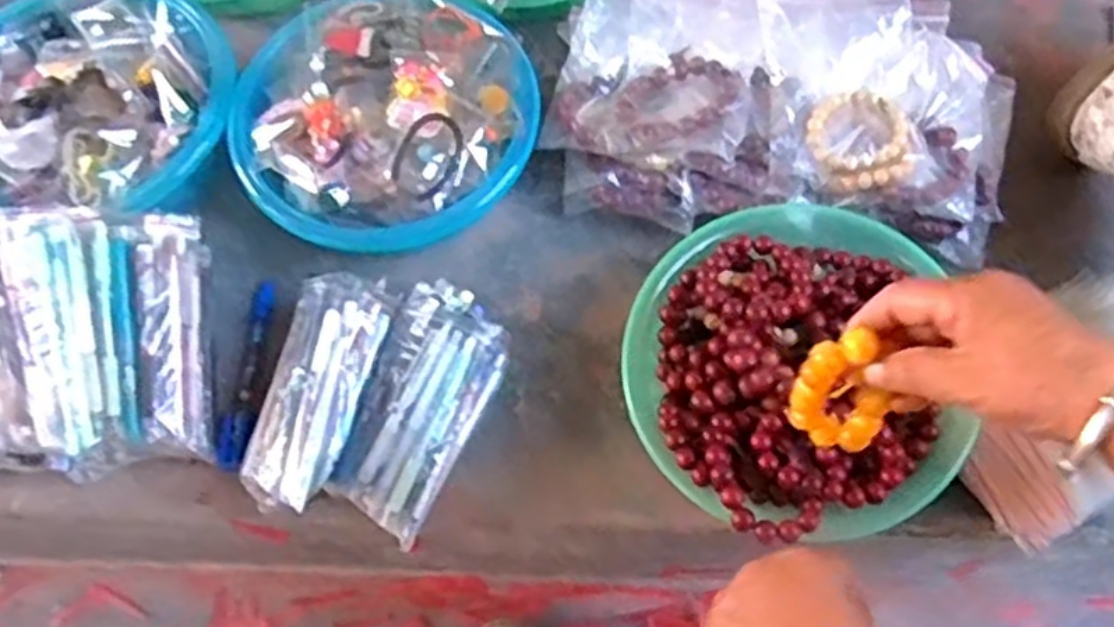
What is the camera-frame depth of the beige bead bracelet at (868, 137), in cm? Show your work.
Opposite edges: (805, 143), (918, 144)
Real size across the view ≈ 8.4 cm
Apparent size = sqrt((918 - 805)^2 + (144 - 143)^2) = 113 px
Focal length ≈ 910 px
Distance = focal length * real size / apparent size = 910 * 8.4 / 113 = 67.6 cm
